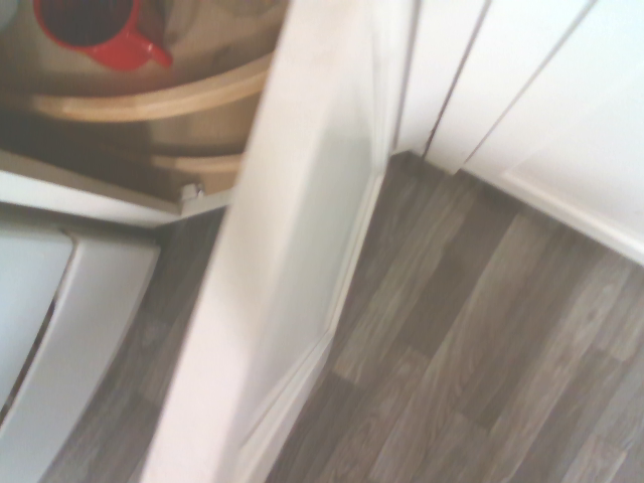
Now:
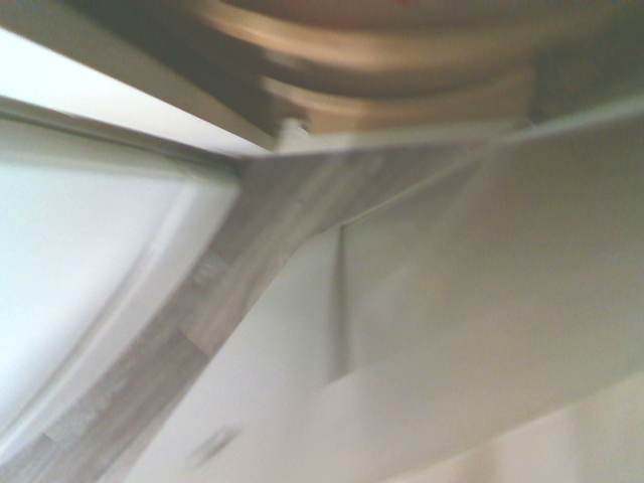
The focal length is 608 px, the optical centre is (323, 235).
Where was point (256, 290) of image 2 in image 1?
hidden
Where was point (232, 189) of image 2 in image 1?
[150, 255]
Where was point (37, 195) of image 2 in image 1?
out of view
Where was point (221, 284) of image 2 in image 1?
[166, 343]
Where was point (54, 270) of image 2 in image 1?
out of view
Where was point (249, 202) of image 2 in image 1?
[177, 266]
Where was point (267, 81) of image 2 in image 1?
[156, 157]
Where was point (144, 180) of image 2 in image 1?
[25, 243]
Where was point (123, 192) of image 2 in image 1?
[3, 253]
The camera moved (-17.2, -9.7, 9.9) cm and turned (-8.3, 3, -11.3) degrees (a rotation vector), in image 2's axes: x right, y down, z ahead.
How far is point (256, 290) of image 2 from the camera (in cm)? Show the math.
In image 1: hidden, so can't triangulate
Depth: about 88.0 cm
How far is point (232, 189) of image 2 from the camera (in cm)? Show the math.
In image 1: (150, 255)
Lens distortion: small
Corrected for the turn = (150, 255) rotated by (8.3, -3, 11.3) degrees = (121, 128)
Shift in x = 121 - 232 = -111 px
Pixels from centre = 121 - 323 = -202 px
Depth = (focal length * move right - pixels from centre * move ahead) / shift = (608 * (-17.2) - (-202) * 9.9) / (-111) = (-10457.6 - (-1999.8)) / (-111) = -8457.8 / (-111) = 76.2 cm
